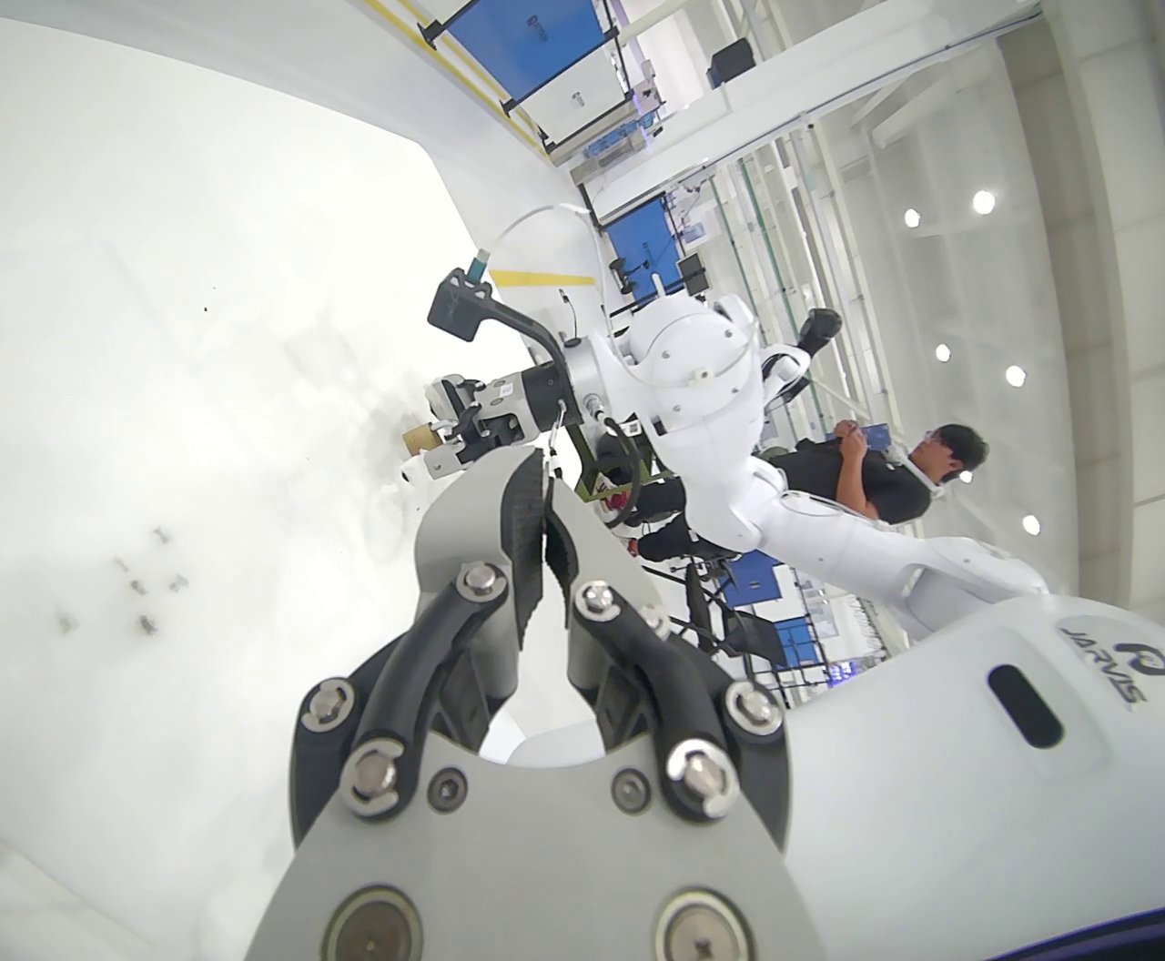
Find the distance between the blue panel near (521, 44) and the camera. 3027 mm.
